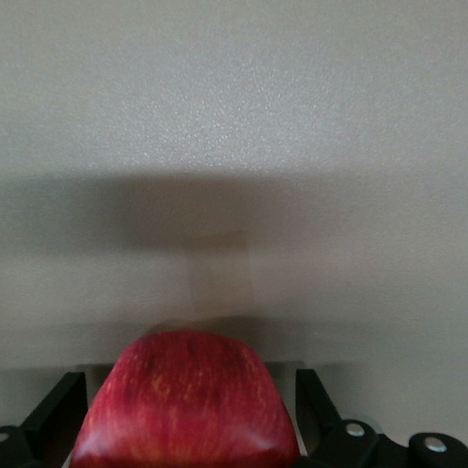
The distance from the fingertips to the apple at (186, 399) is 64 mm.
